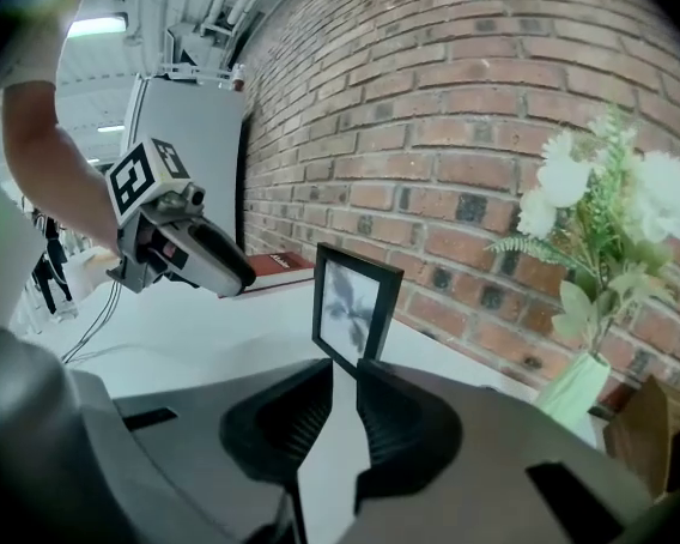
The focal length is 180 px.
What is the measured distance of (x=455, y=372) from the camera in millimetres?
224

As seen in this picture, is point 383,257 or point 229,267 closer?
point 229,267

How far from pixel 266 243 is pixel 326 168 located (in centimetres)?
46.3

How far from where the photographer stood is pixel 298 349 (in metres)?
0.257

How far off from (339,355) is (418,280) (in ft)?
0.609

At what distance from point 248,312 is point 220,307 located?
0.064 meters

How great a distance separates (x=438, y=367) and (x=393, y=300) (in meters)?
0.171

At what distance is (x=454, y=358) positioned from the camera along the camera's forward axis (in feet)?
0.820

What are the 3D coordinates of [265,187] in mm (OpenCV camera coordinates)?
(-317, -355, 701)

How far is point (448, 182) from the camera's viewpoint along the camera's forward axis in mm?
239

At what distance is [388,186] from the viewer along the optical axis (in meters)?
0.316

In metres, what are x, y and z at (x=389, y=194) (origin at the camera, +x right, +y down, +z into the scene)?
(0.092, -0.145, 0.317)

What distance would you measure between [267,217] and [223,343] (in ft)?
1.935

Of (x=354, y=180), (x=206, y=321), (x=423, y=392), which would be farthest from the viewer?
(x=354, y=180)

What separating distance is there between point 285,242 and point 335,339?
0.480 m

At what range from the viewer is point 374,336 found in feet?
0.600

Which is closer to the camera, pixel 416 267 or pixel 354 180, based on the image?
pixel 416 267

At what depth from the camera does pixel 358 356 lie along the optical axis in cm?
20.7

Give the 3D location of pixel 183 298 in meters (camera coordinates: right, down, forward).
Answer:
(-0.344, 0.058, 0.330)

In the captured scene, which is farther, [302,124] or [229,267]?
[302,124]

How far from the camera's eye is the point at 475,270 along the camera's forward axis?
23.3 centimetres

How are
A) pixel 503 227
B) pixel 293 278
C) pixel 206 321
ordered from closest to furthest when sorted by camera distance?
1. pixel 503 227
2. pixel 206 321
3. pixel 293 278

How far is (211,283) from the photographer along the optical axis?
0.546 ft
